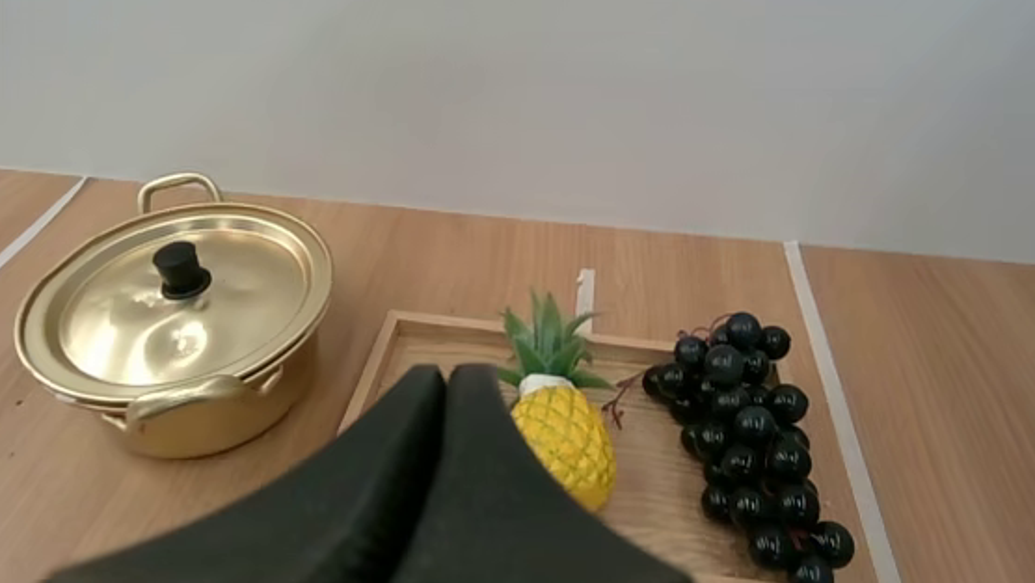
The way the wooden tray at pixel (652, 509) must go, vertically in the frame, to land at the pot at pixel (174, 326) is up.
compared to the pot at pixel (174, 326), the pineapple is more to the right in this shot.
Left/right direction to push the pot at pixel (174, 326) to the wooden tray at pixel (652, 509): right.
Toward the pineapple, the pot at pixel (174, 326) must move in the image in this vertical direction: down.
